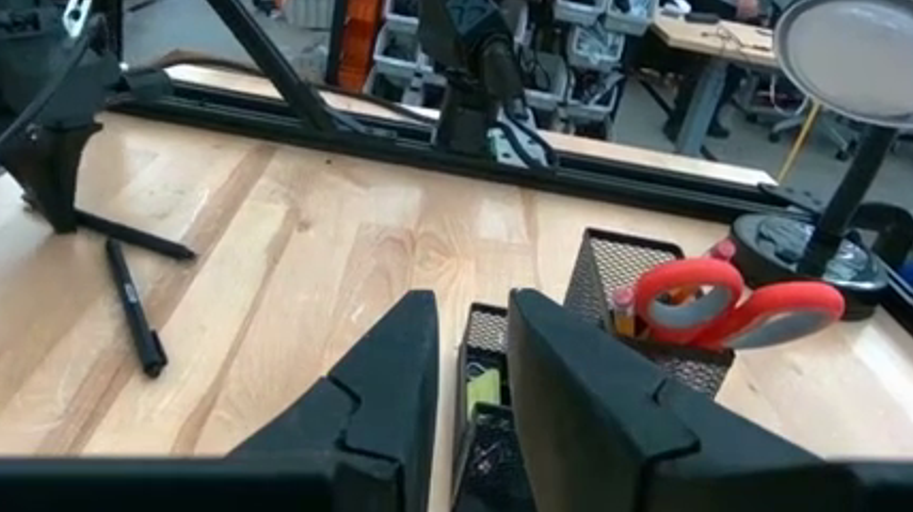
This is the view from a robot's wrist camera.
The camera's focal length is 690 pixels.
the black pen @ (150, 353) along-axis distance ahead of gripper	22 centimetres
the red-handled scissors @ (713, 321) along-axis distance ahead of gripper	13 centimetres
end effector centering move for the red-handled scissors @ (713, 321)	11 centimetres right, then 8 centimetres down
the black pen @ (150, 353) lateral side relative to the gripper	Left
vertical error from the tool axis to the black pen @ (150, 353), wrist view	15 centimetres down
